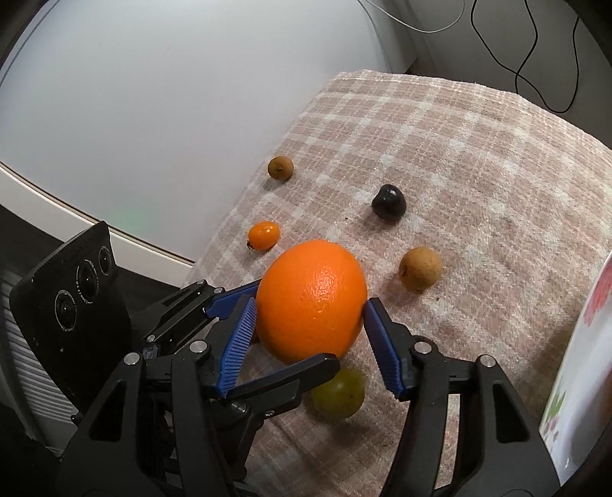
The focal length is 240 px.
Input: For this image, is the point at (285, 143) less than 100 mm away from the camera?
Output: No
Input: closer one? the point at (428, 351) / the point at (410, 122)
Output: point at (428, 351)
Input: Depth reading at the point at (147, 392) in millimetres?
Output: 56
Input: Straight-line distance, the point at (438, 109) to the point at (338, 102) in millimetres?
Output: 124
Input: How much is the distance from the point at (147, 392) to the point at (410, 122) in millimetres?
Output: 252
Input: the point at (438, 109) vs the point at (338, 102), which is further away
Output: point at (338, 102)
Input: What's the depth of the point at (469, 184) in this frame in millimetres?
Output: 135
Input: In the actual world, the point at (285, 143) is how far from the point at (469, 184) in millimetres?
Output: 210
